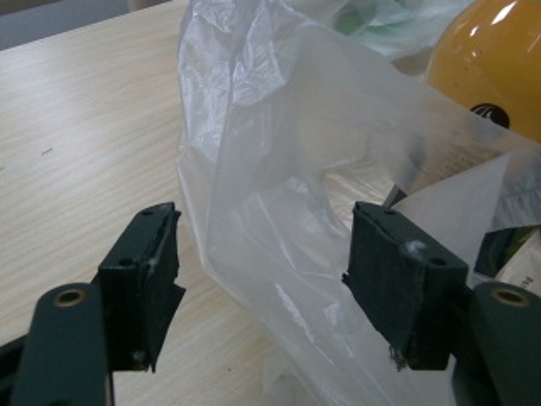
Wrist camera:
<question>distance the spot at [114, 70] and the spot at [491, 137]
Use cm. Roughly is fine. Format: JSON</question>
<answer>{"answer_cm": 33}</answer>
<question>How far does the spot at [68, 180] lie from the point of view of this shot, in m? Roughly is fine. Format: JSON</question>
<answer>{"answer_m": 0.24}</answer>
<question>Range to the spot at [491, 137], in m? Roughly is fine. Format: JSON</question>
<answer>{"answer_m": 0.10}</answer>
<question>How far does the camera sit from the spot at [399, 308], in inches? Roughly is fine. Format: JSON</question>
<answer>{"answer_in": 3}</answer>
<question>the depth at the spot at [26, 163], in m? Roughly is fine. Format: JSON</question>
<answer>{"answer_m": 0.25}</answer>
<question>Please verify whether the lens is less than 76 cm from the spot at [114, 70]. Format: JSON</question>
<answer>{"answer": true}</answer>
